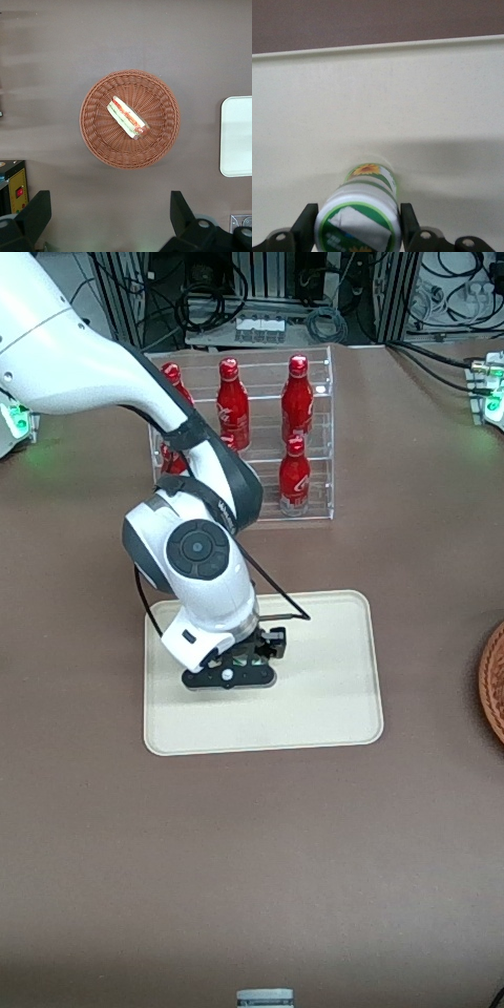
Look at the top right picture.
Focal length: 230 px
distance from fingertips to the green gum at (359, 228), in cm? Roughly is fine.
2 centimetres.
